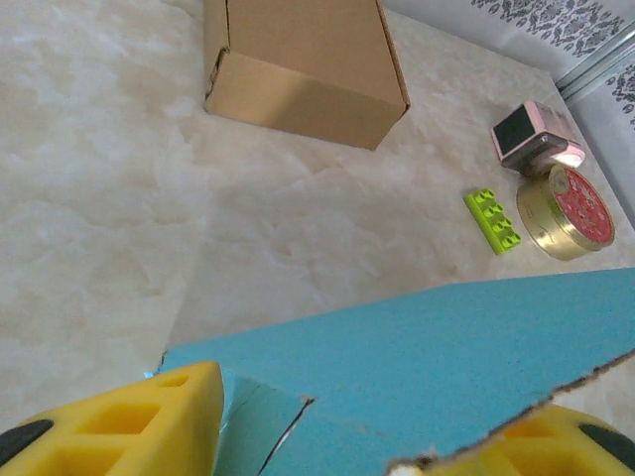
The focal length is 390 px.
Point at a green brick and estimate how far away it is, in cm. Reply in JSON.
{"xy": [493, 221], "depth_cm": 36.6}
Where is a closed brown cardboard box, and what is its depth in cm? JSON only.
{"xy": [299, 59], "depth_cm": 27.0}
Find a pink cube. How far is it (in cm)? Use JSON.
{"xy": [531, 134], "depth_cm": 40.4}
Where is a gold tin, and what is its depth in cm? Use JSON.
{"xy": [571, 210], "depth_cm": 38.5}
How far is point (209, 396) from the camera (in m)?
0.084
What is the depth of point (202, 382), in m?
0.080
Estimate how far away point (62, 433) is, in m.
0.061
